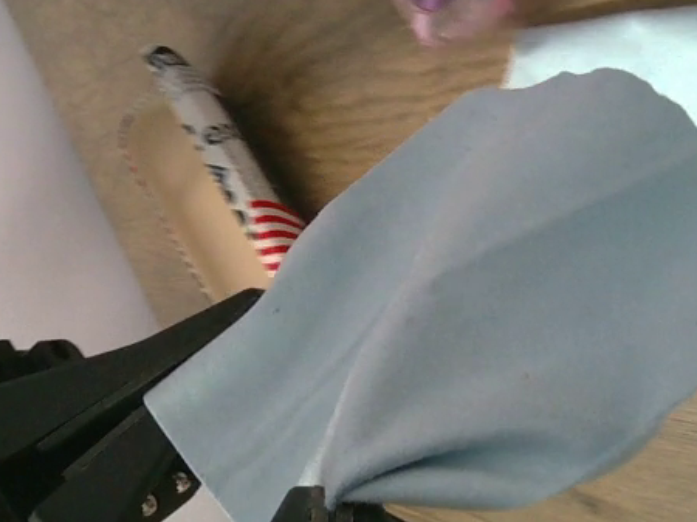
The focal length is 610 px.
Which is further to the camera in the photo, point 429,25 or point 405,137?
point 405,137

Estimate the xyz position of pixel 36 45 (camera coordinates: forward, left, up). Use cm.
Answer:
(57.3, 29.8, 20.5)

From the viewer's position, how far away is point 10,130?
63.8 centimetres

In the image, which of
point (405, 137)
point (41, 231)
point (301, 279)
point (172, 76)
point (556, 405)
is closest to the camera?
point (556, 405)

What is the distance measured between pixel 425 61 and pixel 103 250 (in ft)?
1.861

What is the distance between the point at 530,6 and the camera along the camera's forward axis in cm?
19.0

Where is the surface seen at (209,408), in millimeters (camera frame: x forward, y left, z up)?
(139, 33, -35)

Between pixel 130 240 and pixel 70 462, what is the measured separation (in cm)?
49.5

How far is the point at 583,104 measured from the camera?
163 mm

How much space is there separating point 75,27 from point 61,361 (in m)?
0.375

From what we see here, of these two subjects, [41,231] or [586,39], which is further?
[41,231]

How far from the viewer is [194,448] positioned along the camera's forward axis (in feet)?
0.442

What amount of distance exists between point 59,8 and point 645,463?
51.2 centimetres

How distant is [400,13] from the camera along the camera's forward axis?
22.9cm

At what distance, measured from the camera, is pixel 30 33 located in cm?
57.3

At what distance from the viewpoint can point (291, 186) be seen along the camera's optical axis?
13.23 inches

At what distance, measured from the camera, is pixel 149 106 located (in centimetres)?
35.2

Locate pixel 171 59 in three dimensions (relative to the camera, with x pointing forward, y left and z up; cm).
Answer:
(30.1, 8.8, 9.9)

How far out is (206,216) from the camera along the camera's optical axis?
1.145 feet

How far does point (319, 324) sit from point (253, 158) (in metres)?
0.191

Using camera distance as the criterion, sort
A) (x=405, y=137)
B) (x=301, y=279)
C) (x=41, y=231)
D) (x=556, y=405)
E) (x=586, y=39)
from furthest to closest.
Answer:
(x=41, y=231)
(x=405, y=137)
(x=586, y=39)
(x=301, y=279)
(x=556, y=405)

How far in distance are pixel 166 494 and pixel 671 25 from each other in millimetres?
189

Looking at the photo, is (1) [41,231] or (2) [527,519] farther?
(1) [41,231]
